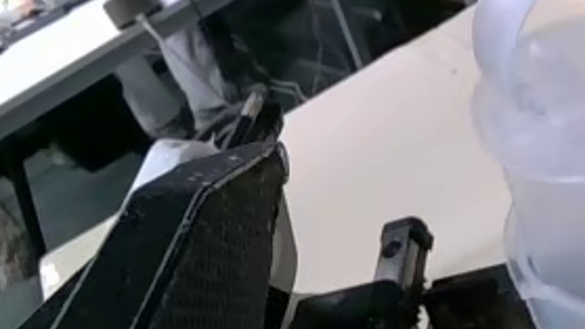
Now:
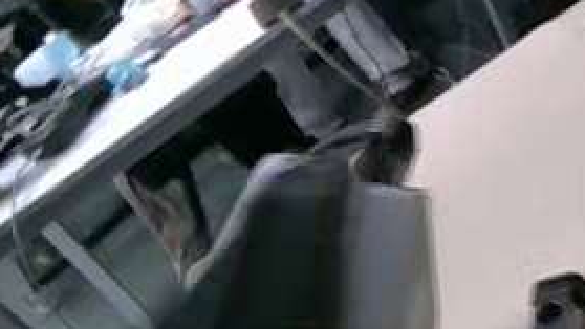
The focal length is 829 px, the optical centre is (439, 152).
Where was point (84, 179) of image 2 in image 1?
out of view
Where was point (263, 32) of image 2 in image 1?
[118, 33]
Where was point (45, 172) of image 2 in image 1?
out of view
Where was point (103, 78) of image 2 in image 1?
out of view
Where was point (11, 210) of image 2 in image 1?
out of view
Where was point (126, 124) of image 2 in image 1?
out of view
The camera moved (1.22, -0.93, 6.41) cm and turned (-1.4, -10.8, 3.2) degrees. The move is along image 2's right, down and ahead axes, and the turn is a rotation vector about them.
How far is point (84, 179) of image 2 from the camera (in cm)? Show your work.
Match in image 1: out of view, so can't triangulate
Depth ≈ 126.2 cm
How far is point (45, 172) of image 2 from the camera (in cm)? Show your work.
Match in image 1: out of view, so can't triangulate
Depth ≈ 132.1 cm
